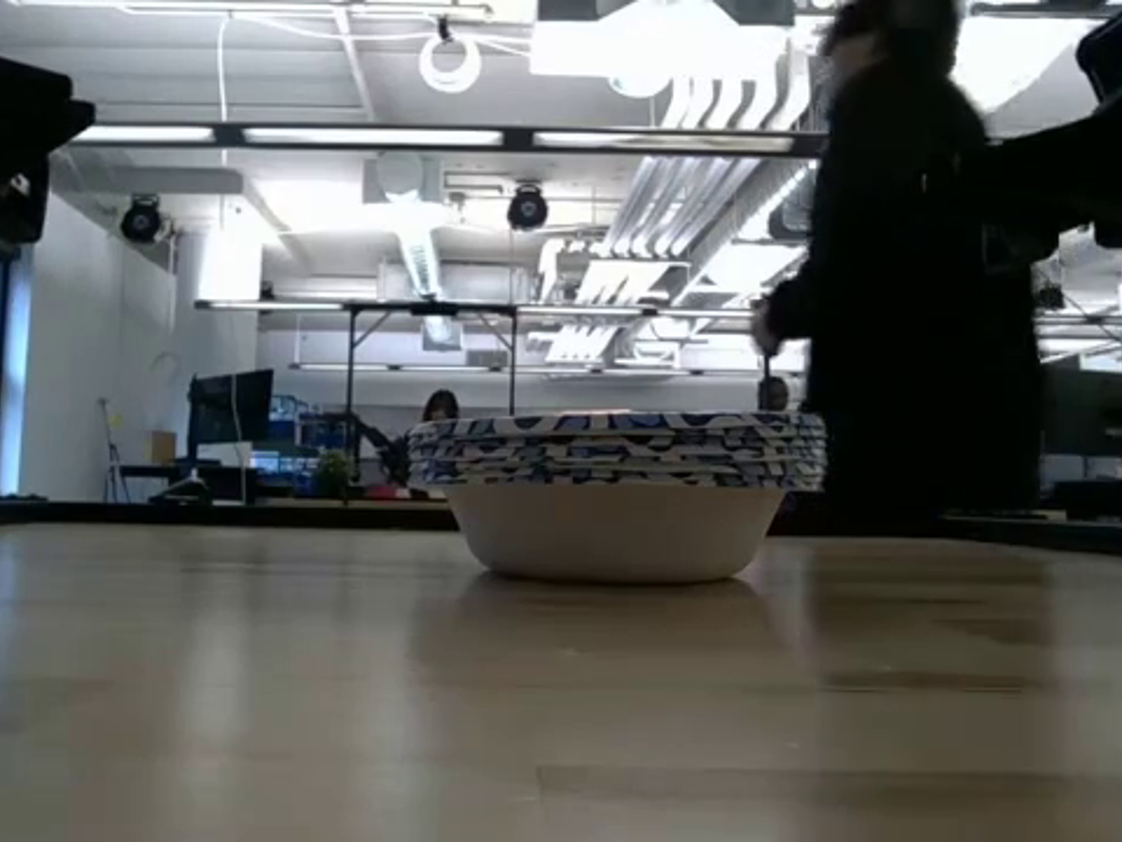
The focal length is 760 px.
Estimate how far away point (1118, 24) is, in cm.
37.0
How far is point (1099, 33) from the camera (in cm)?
38.3
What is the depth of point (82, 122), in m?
0.38
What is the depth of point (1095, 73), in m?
0.39
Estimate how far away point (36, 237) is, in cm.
45.3
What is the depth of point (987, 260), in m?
0.46
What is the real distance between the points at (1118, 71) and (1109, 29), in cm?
2.2
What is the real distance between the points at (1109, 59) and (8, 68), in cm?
53.5
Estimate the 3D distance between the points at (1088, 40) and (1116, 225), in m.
0.10
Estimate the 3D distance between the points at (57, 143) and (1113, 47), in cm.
52.8
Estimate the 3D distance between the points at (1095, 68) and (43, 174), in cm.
58.4
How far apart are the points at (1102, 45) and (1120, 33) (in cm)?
1.1
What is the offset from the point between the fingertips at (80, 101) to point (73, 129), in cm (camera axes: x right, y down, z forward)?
-0.8, 1.0, 0.9
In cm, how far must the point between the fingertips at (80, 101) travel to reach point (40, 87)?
1.8
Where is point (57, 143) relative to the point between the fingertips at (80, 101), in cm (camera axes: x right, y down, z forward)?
-1.9, 1.6, 1.3
